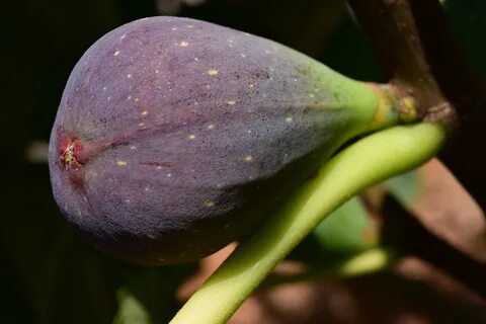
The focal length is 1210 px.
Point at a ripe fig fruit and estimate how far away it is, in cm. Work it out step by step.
Location: (194, 136)
Opposite edges: (52, 175), (389, 87)
Span in the image = √((389 - 52)² + (175 - 87)²) = 348 px
Actual span ≈ 6.2 cm
Distance = focal length · actual span / span in the image = 1210 · 6.2 / 348 = 21.6 cm
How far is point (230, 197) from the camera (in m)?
0.215
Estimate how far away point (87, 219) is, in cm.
21.9
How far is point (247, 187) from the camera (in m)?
0.216
